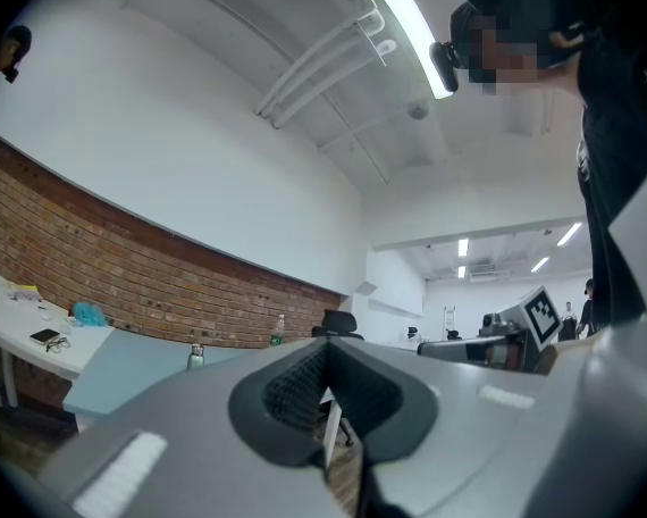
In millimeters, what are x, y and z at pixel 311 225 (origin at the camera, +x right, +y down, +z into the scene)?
(-119, -334, 1699)

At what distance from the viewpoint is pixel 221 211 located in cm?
104.6

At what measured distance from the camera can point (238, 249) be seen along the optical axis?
1123mm

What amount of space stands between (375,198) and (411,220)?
71.5 cm

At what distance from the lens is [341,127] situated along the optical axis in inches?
65.02

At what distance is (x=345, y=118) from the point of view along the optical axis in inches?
60.90

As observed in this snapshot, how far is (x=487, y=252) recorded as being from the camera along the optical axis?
143.73 inches

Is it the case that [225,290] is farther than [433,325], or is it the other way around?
[433,325]

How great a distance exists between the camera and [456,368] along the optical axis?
5.7cm

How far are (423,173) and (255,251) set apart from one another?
2.300m

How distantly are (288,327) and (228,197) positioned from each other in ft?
3.922

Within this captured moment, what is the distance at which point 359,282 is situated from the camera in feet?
6.674

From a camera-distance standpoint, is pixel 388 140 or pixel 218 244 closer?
pixel 218 244

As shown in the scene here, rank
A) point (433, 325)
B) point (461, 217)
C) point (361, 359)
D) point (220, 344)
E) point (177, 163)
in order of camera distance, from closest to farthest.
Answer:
point (361, 359) → point (177, 163) → point (220, 344) → point (461, 217) → point (433, 325)

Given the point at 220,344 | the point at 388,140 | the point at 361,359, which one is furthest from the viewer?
the point at 388,140

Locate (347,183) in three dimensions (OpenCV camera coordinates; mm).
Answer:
(348, -1092, 2360)

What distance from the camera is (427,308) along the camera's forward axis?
5.640m

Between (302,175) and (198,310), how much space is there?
1.505m

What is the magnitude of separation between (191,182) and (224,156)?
0.332 metres

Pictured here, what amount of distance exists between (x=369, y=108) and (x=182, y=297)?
7.878 ft

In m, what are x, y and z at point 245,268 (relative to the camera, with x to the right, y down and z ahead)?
(-0.600, 0.075, 1.276)

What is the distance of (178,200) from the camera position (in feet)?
2.737

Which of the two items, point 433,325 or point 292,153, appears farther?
point 433,325
